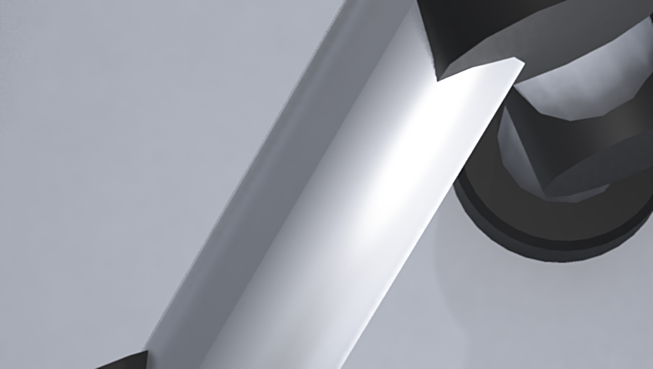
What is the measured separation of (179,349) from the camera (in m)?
0.82

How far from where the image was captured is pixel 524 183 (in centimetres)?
114.3

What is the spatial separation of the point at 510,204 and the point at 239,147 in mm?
138

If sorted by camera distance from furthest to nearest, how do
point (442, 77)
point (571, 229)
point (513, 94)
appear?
point (571, 229) > point (513, 94) > point (442, 77)

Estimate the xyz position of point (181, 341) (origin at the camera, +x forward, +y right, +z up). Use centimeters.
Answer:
(82.3, -4.9, -5.3)

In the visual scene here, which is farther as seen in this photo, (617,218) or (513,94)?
(617,218)

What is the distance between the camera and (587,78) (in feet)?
3.02

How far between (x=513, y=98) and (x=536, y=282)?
0.18 m

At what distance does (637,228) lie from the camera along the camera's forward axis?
1.17 meters

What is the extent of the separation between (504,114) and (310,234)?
1.073 feet

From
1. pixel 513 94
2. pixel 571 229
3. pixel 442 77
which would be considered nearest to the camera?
pixel 442 77

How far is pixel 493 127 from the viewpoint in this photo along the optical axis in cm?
116.1

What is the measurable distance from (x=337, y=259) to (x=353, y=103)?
0.172 feet

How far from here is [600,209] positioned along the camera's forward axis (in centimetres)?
115.1

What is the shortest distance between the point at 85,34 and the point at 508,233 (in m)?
0.23

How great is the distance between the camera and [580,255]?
1.16m

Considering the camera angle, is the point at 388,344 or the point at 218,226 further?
the point at 388,344

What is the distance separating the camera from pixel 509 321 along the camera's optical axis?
1174 millimetres

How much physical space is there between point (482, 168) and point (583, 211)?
0.05 metres

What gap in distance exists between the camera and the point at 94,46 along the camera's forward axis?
120.7cm

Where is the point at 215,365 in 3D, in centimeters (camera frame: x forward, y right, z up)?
(81.7, -3.7, -6.0)

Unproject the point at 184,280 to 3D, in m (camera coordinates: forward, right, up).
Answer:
(0.836, -0.048, -0.033)

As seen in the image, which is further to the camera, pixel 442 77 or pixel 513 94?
pixel 513 94
